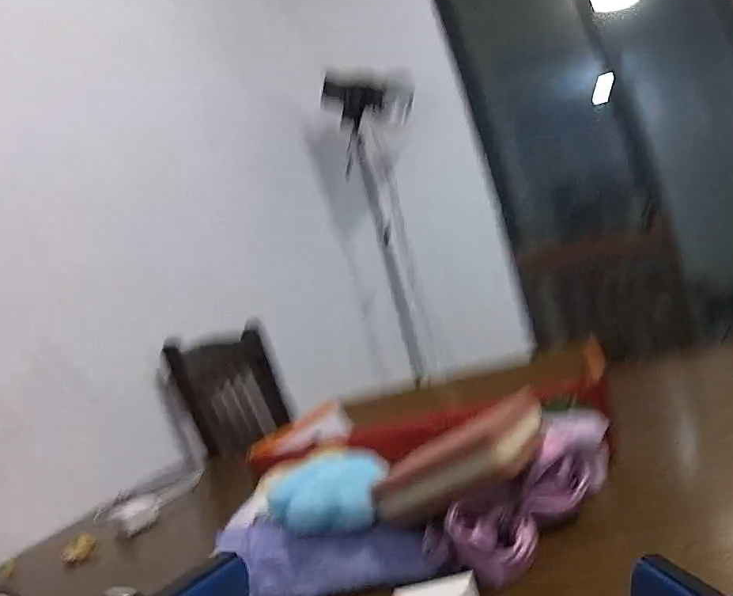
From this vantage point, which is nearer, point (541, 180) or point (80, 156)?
point (80, 156)

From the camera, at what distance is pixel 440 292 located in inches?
86.90

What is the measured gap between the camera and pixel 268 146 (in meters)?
1.93

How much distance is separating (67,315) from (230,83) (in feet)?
3.52

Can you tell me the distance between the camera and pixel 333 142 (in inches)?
89.81

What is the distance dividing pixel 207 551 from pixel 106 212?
84.3cm

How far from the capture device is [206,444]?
111.6 cm

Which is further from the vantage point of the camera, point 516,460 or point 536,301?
point 536,301

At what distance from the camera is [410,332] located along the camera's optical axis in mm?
2124

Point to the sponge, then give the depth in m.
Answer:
(465, 459), 0.312 m

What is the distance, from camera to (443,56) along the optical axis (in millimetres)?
2163

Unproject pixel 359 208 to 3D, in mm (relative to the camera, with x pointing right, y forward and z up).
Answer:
(-32, 2269, 348)

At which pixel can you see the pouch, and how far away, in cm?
[330,558], 33.5 cm

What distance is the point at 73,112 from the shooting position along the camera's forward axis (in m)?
1.08

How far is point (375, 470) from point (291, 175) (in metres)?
1.78

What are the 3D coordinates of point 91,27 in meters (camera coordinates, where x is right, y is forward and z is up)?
(-0.652, 1.176, 0.664)

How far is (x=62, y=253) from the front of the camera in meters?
0.98

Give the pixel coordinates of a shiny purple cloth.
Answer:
[496,538]

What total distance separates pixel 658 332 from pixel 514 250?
84.2cm

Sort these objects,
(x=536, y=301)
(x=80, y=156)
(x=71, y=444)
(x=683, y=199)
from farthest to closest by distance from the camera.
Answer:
(x=683, y=199) > (x=536, y=301) > (x=80, y=156) > (x=71, y=444)
